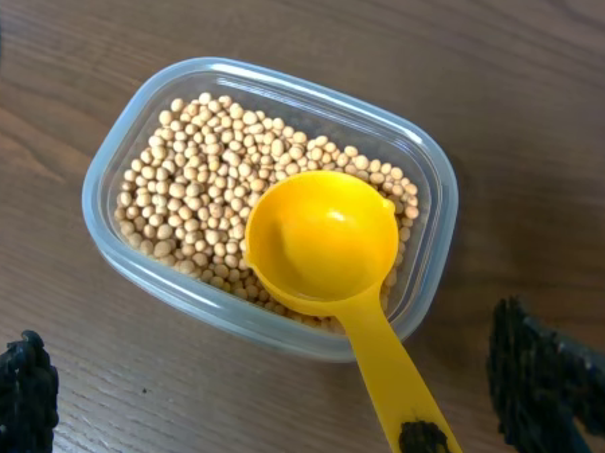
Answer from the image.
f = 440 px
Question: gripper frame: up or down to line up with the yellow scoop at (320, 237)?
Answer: down

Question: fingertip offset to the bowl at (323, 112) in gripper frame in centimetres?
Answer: right 3.3 cm, up 2.5 cm and forward 14.8 cm

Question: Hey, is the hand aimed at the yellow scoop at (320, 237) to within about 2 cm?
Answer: no

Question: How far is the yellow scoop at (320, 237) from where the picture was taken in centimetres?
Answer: 21.4 cm

